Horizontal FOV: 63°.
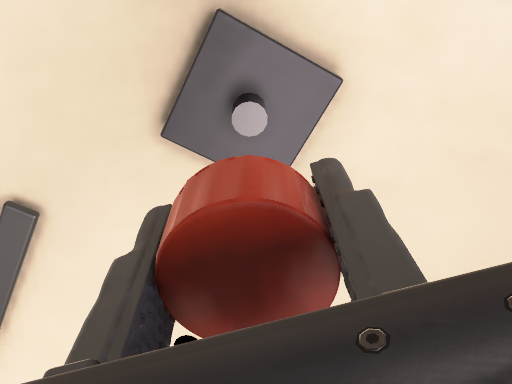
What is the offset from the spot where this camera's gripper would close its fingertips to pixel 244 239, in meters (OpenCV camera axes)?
(0.000, 0.007, -0.045)

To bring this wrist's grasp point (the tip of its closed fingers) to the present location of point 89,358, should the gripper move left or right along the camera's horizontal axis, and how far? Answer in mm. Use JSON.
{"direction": "left", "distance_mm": 33}

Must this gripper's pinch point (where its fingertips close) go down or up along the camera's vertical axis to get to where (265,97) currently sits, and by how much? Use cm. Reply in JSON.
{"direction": "up", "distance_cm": 6.6}

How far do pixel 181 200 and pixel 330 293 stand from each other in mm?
51

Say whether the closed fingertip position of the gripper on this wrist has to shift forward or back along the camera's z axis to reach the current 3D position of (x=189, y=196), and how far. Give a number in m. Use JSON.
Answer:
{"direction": "back", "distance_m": 0.035}

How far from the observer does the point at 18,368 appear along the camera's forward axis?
403mm

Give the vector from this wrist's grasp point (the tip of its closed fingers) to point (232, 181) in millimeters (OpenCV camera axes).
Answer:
(-3, -8, -39)

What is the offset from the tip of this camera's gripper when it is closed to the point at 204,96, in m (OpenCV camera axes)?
(-0.030, -0.066, 0.112)

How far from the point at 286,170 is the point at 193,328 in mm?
55

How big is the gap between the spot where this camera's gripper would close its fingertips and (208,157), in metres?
0.138

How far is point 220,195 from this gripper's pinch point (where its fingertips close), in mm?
47

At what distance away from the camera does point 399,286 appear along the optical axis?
0.272 feet

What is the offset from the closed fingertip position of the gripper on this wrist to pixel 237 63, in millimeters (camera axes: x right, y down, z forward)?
(-8, -85, 103)

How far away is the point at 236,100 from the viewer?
10.39 inches

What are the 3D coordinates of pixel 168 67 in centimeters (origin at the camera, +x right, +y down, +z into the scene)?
(-5.8, -8.3, 27.7)

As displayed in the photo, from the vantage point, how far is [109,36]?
0.878 feet

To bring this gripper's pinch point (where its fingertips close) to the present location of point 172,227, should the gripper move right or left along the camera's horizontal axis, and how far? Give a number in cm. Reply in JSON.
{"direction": "left", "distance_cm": 1.9}

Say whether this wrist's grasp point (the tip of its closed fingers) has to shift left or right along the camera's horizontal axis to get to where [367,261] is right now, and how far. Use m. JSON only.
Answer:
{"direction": "right", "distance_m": 0.028}

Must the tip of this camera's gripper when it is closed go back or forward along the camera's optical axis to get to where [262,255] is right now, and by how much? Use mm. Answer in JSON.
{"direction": "back", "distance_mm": 43}

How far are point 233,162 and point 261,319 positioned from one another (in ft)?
0.157
